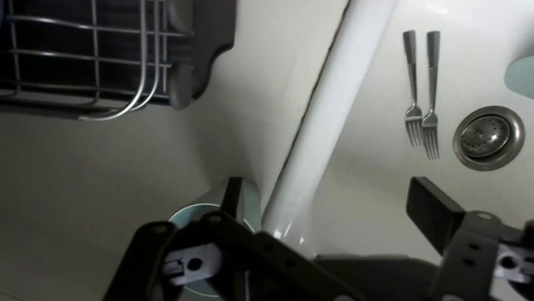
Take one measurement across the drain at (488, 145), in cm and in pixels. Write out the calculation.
Actual size ≈ 11.1 cm
Edges: (488, 106), (488, 170)
Size in the image = 170 - 106 = 64 px
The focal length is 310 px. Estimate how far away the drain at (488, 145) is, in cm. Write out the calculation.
Depth = focal length * actual size / size in the image = 310 * 11.1 / 64 = 53.8 cm
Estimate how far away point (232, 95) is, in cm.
35.6
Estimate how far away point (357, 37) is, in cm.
32.6
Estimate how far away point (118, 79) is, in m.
0.322
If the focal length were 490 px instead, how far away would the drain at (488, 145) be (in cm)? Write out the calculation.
Depth = focal length * actual size / size in the image = 490 * 11.1 / 64 = 85.0 cm
